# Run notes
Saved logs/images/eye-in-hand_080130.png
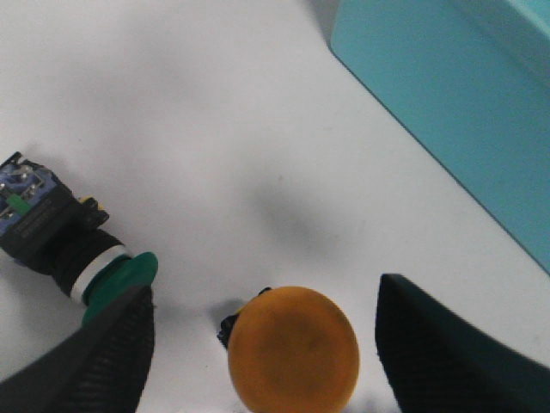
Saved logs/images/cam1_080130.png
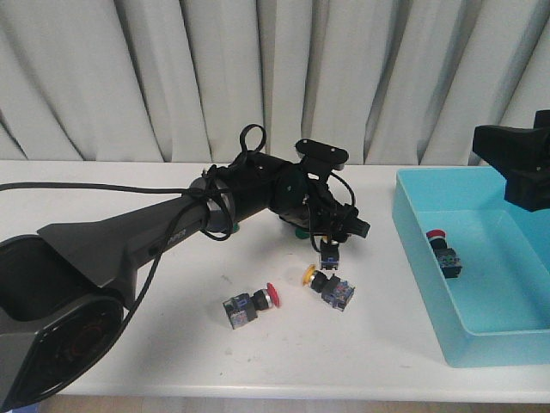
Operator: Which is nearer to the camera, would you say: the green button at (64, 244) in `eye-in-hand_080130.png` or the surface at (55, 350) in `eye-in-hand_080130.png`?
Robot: surface at (55, 350) in `eye-in-hand_080130.png`
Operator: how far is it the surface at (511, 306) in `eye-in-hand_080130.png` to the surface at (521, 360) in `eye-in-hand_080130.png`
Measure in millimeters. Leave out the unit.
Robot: 170
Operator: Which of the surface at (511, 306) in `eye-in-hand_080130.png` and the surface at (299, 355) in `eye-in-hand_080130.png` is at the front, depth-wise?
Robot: surface at (299, 355) in `eye-in-hand_080130.png`
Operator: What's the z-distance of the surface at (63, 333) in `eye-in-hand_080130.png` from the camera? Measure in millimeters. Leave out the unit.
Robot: 194
